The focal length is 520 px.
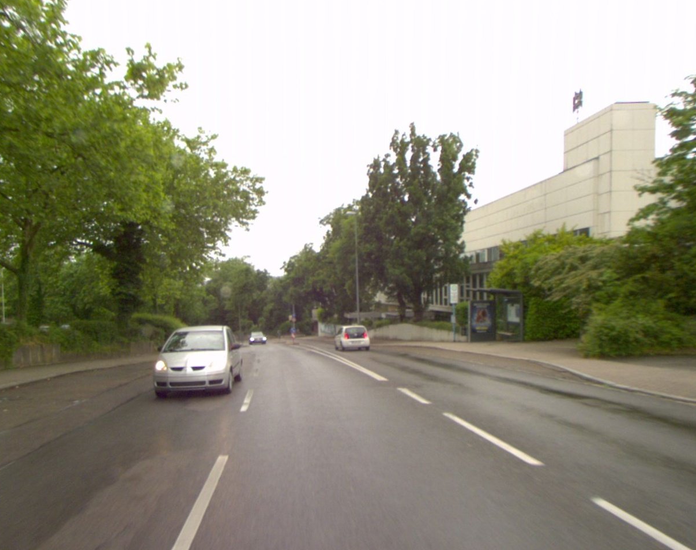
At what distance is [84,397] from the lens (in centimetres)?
1173

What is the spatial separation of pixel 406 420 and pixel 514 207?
43.3 m

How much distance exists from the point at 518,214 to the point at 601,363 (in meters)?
33.1

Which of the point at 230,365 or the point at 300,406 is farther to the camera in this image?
the point at 230,365

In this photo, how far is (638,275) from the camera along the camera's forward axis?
1939cm

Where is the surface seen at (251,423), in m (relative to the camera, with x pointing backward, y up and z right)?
(-8.36, -2.45, -1.64)

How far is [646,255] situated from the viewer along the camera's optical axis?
60.7 ft

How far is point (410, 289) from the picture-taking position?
138ft

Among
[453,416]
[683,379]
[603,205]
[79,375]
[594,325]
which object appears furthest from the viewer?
[603,205]

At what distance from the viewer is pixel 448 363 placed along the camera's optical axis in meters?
19.0

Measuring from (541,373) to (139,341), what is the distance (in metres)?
19.4

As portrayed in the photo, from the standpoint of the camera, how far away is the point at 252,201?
1029 inches

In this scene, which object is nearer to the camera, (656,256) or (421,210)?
(656,256)

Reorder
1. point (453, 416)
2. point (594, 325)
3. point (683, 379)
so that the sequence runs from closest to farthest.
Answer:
1. point (453, 416)
2. point (683, 379)
3. point (594, 325)

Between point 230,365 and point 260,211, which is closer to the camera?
point 230,365

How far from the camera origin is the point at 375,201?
40.8m

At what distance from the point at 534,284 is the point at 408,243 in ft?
50.1

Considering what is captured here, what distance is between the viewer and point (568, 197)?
132 feet

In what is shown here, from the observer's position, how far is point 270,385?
13.1 m

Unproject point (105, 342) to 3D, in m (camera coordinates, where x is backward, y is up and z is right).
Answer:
(-23.44, -3.16, -11.56)

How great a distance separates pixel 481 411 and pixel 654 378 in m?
6.14

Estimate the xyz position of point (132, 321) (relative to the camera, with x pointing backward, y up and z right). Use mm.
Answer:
(-29881, -2736, -12993)

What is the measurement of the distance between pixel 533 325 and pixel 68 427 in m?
23.1
